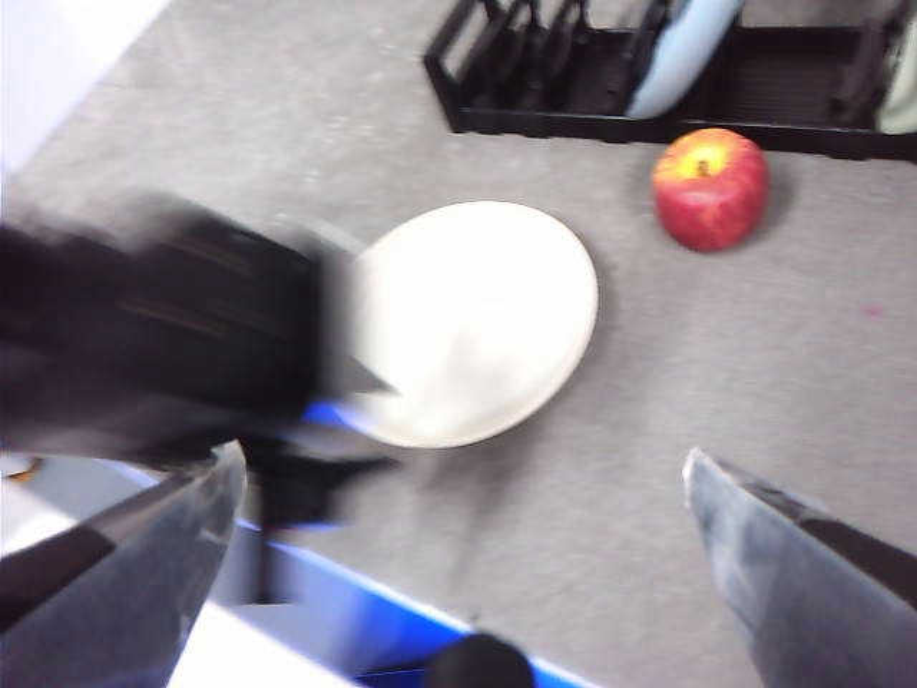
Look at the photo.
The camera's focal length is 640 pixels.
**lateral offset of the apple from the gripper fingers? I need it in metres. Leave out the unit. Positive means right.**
0.148

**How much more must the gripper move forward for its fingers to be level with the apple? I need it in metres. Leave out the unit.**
0.290

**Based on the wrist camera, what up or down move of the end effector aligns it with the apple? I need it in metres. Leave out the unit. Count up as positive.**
0.026

